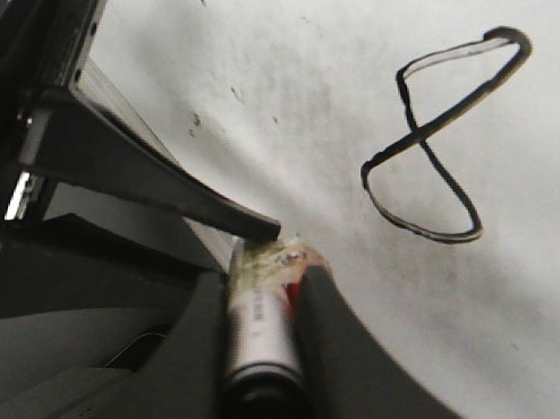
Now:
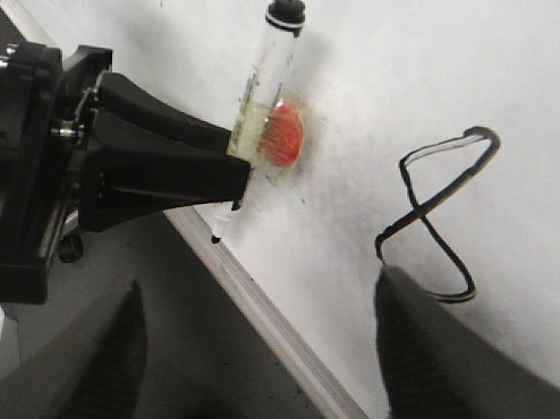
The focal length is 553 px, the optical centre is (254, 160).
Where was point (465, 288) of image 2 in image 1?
[469, 227]
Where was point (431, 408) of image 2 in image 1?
on the gripper
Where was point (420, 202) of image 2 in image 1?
[420, 123]
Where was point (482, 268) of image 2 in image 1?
[493, 204]
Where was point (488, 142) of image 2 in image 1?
[514, 47]
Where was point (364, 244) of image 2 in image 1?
[348, 172]
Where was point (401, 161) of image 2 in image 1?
[399, 72]
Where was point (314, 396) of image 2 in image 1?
hidden
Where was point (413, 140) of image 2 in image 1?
[416, 46]
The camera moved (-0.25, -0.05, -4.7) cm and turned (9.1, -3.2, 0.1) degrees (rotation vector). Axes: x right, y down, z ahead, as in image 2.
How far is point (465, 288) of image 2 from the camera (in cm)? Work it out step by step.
Same point in image 1: (469, 227)
Lens distortion: small
Without the rotation = (469, 227) rotated by (-9.1, 3.2, -0.1) degrees = (514, 321)
Parallax in x = 514 - 465 = 49 px
Pixels from centre = 514 - 254 = 260 px
Depth = (focal length * move right - pixels from centre * move ahead) / parallax = (553 * (-0.25) - 260 * (-4.7)) / 49 = (-138.25 - (-1222)) / 49 = 1083.75 / 49 = 22.1 cm
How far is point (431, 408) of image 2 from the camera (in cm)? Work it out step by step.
Same point in image 1: it moves with the camera, so can't triangulate
Depth by eye ≈ 8.2 cm
